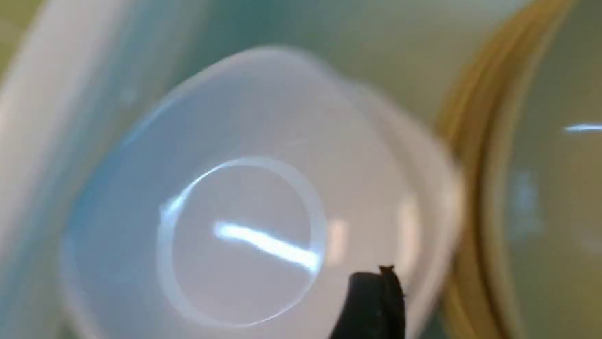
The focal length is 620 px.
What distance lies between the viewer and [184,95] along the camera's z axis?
0.778 ft

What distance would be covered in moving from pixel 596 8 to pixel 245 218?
176 mm

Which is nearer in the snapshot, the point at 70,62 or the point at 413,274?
the point at 70,62

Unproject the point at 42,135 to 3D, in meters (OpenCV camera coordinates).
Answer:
(-0.066, -0.009, 0.164)

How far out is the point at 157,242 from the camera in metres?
0.25

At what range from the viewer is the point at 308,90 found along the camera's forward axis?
262 mm

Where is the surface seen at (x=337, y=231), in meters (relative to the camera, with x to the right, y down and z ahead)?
(0.016, 0.027, 0.268)

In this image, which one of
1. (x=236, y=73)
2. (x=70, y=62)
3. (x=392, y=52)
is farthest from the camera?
(x=392, y=52)

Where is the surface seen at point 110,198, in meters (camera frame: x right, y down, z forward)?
(-0.070, 0.011, 0.234)

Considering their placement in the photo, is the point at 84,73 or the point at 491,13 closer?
the point at 84,73

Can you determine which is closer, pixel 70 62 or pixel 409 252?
pixel 70 62

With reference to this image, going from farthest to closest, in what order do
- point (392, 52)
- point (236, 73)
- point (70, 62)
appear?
point (392, 52) → point (236, 73) → point (70, 62)

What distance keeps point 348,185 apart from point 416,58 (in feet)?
0.40

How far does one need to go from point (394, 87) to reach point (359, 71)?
23mm

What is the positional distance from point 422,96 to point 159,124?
0.17 meters

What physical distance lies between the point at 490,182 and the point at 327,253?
0.244ft

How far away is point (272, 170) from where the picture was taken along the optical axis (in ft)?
0.88

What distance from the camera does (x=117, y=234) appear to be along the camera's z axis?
0.24 metres

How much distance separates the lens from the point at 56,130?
0.17 metres

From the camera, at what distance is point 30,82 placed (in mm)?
165

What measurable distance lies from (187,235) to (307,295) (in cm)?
5.6

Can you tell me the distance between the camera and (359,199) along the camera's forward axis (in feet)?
0.89

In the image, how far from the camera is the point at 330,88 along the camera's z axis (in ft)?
0.87
